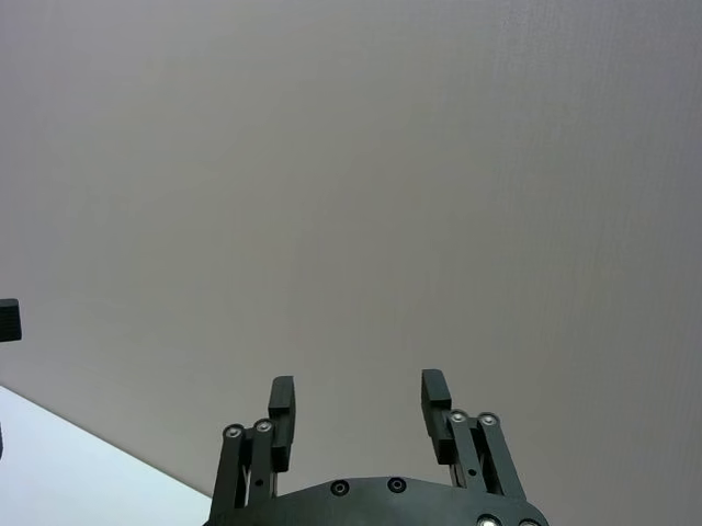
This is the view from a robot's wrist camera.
What distance is the point at column 578, row 239 from the camera at? Roughly is fine. 0.23 metres.
please estimate depth for the point at column 378, row 457
Roughly is fine. 0.28 metres.
Which of the point at column 301, row 333 and the point at column 88, row 470 is at the greater distance from the camera? The point at column 88, row 470.
the camera and the point at column 400, row 361 more than 0.4 metres apart? Nope.
Judging from the image, how far is the point at column 400, row 361 from the point at column 578, row 239? Roughly is fine. 0.13 metres.
quick q: the point at column 327, row 457 under 0.6 metres from the cam? Yep.
